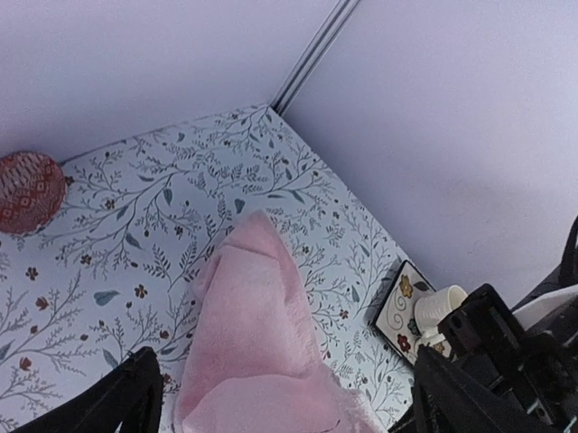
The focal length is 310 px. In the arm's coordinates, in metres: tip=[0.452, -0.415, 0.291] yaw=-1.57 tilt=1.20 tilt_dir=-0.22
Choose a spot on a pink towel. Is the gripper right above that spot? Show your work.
Pink towel: pixel (256, 376)
Going straight down, the gripper lands at: (162, 400)
Offset right in the picture ≈ 0.113 m
Offset up in the picture ≈ 0.047 m
Picture right, in the arm's axes = (cos(yaw), sin(yaw)) = (cos(-1.57), sin(-1.57)) = (0.001, -1.000)
Picture up, in the arm's axes = (-sin(yaw), cos(yaw)) = (1.000, 0.001)
Move = offset right × picture right + offset up × picture up = 0.113 × (0.001, -1.000) + 0.047 × (1.000, 0.001) = (0.047, -0.113) m
Goal = tip + move = (0.452, -0.415) + (0.047, -0.113) = (0.499, -0.528) m
Length of the move = √(0.047² + (-0.113)²) = 0.122 m
Lined up (within 0.02 m)? 0.122 ≥ 0.02, so no
